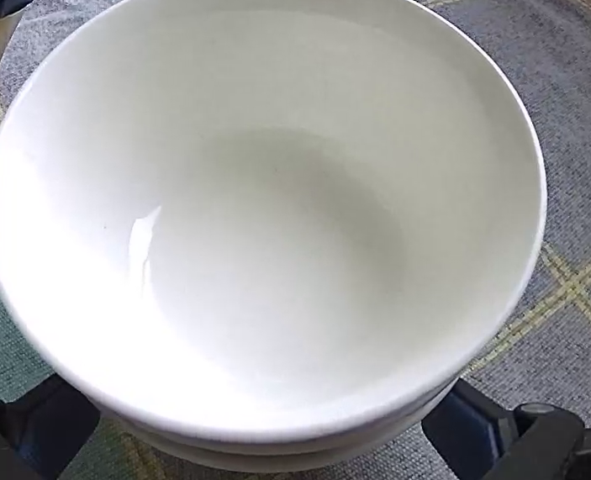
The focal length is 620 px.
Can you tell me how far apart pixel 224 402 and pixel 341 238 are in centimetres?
4.6

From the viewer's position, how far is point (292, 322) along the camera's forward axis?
0.131 m

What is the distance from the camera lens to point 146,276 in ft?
0.436

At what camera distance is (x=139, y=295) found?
130 millimetres

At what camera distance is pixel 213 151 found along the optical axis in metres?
0.143

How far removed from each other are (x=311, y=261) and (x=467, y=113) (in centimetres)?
4.7

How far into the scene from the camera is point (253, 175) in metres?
0.145

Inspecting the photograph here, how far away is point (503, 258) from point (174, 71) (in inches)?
3.17

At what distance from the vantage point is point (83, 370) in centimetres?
8.6

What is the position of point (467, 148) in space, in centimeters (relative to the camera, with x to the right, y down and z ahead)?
(3.5, -1.8, 12.3)

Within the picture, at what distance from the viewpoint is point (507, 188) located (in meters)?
0.111

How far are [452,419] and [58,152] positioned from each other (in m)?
0.092

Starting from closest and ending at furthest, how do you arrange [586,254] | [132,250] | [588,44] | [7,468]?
[7,468] < [132,250] < [586,254] < [588,44]

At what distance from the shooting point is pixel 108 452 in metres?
0.168

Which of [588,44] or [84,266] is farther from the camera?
[588,44]

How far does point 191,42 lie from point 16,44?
168 millimetres

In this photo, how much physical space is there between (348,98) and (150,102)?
0.045m

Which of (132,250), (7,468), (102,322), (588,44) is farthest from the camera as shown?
(588,44)

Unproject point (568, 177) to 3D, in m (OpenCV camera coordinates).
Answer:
(0.111, -0.025, 0.236)

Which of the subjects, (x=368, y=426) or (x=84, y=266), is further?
(x=84, y=266)

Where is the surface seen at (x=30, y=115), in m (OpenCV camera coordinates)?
(-0.051, -0.024, 0.111)

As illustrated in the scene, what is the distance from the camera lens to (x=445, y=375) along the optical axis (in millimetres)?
86

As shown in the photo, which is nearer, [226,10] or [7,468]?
[7,468]
